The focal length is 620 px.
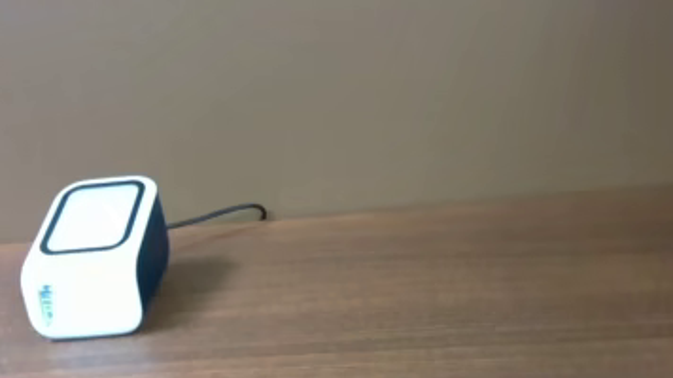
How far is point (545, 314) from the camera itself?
1.417ft

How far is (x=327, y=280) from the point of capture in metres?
0.519

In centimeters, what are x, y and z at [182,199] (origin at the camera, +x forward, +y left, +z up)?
(64.9, 15.9, -1.2)

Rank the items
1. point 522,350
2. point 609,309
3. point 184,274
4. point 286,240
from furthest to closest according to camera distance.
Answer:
point 286,240 > point 184,274 > point 609,309 > point 522,350

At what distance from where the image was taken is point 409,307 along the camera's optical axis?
465 mm

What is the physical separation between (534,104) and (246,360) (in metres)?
0.361

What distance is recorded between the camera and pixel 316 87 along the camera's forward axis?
1.946 feet

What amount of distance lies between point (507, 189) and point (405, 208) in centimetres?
10.7

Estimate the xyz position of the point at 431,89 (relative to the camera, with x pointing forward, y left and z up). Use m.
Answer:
(0.588, -0.092, 0.094)

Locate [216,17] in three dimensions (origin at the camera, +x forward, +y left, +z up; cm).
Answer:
(57.2, 10.8, 15.4)

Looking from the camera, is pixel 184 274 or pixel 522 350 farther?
pixel 184 274

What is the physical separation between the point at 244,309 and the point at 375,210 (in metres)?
0.202

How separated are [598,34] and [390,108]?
7.97 inches

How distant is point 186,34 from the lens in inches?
22.84

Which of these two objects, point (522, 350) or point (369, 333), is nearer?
point (522, 350)

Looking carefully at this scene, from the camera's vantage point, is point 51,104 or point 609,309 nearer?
point 609,309

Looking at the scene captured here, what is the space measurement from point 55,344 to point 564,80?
49.8 cm

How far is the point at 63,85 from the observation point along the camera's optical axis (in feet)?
1.989

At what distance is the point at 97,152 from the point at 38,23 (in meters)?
0.129

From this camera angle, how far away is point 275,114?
606mm

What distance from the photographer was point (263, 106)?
604 millimetres

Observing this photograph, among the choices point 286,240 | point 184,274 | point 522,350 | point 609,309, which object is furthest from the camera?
point 286,240

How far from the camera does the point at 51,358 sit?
461mm
